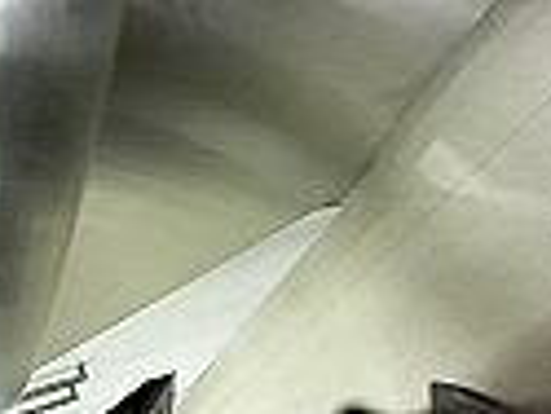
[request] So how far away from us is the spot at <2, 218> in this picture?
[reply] 16.0cm.
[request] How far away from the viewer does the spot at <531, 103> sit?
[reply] 65.3cm.
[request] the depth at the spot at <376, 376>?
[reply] 89.0cm.
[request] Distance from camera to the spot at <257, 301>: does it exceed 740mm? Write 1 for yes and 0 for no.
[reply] 1
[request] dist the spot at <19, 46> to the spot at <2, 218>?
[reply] 8.1cm.
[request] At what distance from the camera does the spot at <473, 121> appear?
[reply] 71.1cm.
